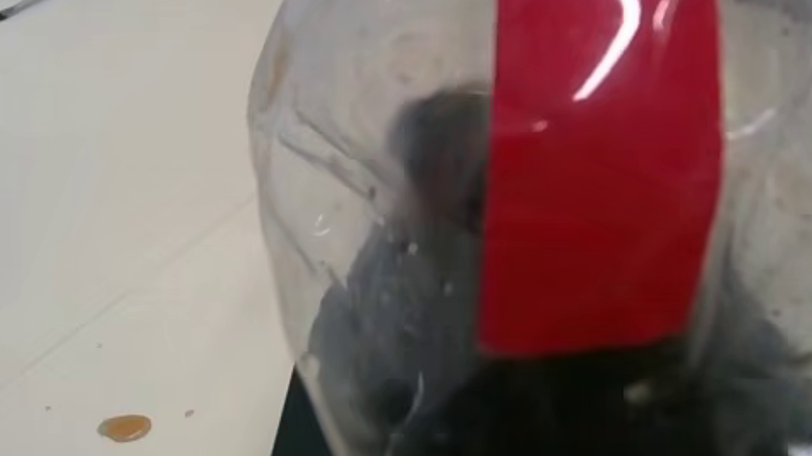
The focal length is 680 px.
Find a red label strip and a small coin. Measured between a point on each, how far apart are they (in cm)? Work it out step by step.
Red label strip: at (605, 64), depth ≈ 6.0 cm
Small coin: at (125, 427), depth ≈ 26.2 cm
Difference in the image plane ≈ 18.6 cm
Depth difference = 26.2 - 6.0 = 20.2 cm
Total distance = sqrt(difference in the image plane^2 + depth difference^2) = sqrt(18.6^2 + 20.2^2) = 27.5 cm
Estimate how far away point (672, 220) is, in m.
0.06
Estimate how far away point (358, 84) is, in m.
0.12
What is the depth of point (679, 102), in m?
0.06
